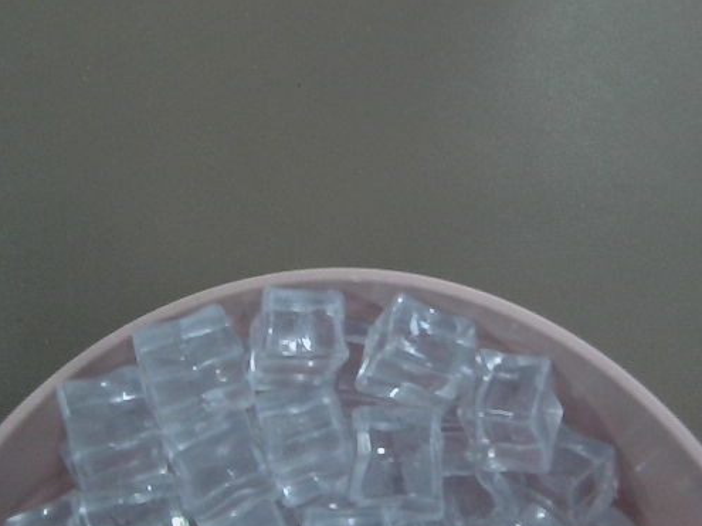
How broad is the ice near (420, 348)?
27 millimeters
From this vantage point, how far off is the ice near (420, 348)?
165 millimeters
